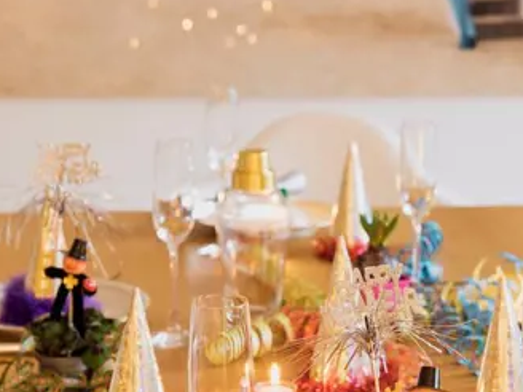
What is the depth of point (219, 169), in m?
2.836
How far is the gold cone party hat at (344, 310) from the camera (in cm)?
181.7
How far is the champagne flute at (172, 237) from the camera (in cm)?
201.6
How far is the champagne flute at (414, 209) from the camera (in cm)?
226.8
